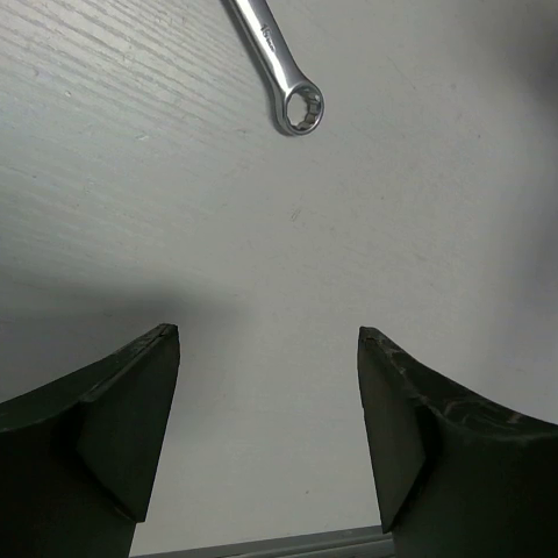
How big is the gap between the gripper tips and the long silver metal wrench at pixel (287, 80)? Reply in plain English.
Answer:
The Euclidean distance from the gripper fingertips to the long silver metal wrench at pixel (287, 80) is 11.3 centimeters.
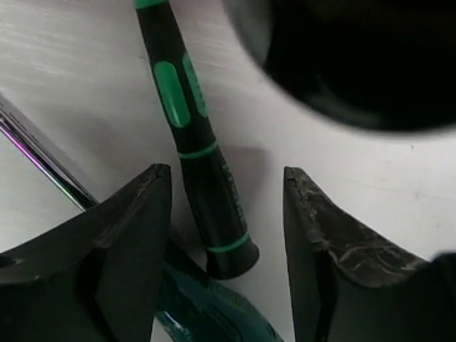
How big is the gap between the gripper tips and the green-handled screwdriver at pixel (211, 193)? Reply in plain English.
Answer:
The Euclidean distance from the gripper fingertips to the green-handled screwdriver at pixel (211, 193) is 1.2 centimeters.
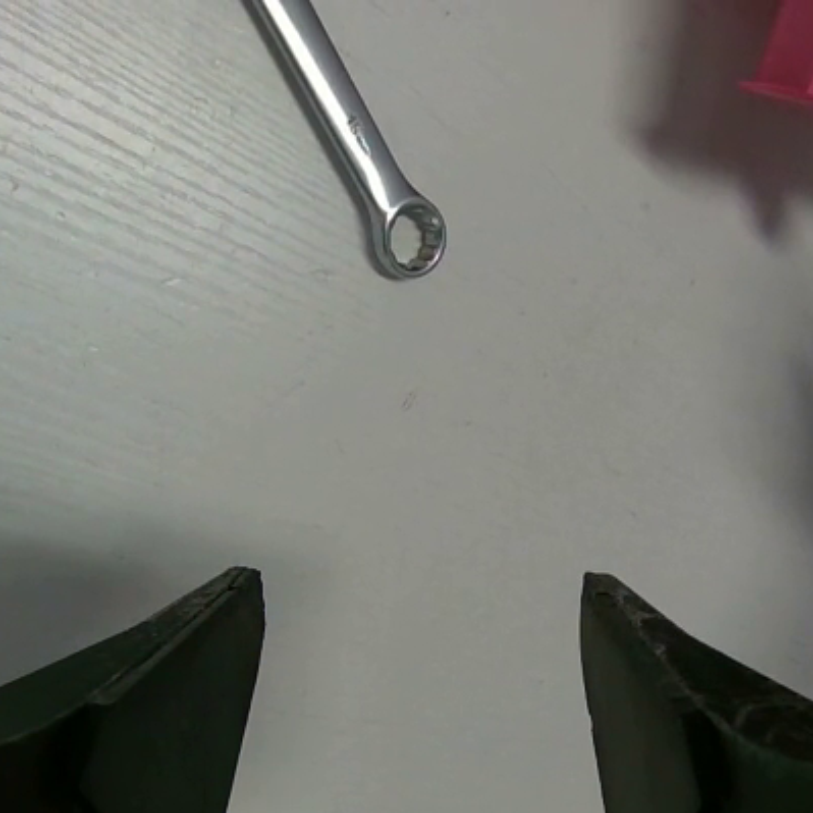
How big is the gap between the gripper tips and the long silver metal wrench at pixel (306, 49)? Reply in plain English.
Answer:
The Euclidean distance from the gripper fingertips to the long silver metal wrench at pixel (306, 49) is 15.0 centimeters.
